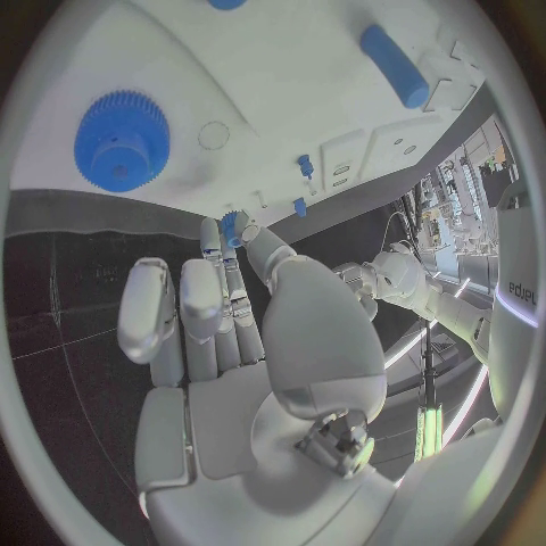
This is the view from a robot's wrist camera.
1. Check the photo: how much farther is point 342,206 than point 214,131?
30.7 centimeters
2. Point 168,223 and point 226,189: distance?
9.2 centimeters
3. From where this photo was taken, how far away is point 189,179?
12.3 centimeters
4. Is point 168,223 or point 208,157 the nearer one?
Point 208,157
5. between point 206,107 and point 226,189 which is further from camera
Point 226,189
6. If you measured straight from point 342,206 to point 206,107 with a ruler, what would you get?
41.9 centimeters
